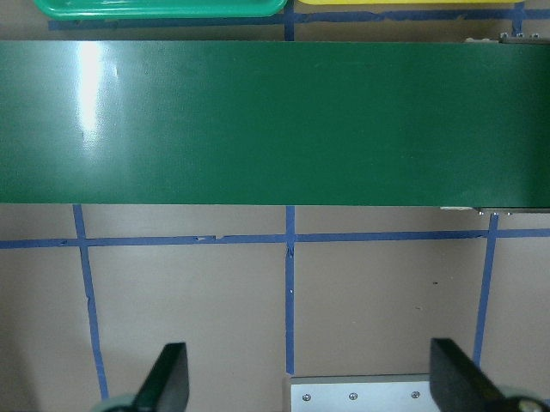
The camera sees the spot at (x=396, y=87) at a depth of 36 centimetres.
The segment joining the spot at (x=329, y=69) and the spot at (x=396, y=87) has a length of 6 centimetres.
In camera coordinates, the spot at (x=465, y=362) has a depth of 13 centimetres.
